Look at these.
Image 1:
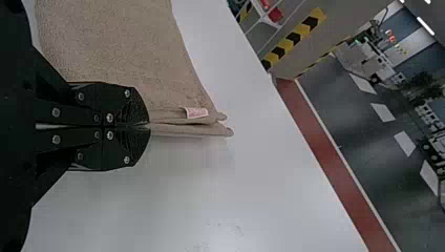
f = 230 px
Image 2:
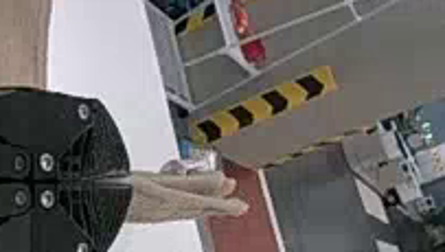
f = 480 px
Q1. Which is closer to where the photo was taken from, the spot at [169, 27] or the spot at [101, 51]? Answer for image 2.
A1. The spot at [101, 51].

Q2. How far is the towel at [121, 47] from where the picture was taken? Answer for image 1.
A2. 0.27 metres.

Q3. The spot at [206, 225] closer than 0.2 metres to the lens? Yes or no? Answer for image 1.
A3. No.

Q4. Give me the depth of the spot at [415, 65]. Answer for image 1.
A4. 9.83 metres.

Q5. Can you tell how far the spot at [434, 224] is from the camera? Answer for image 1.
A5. 3.64 metres.

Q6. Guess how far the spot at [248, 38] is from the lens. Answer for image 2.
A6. 2.04 metres.

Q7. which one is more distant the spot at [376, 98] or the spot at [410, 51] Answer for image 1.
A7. The spot at [410, 51].

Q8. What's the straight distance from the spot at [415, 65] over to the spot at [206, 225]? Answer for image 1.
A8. 12.94 metres.

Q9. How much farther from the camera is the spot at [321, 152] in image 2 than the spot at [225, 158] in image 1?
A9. 5.06 metres.

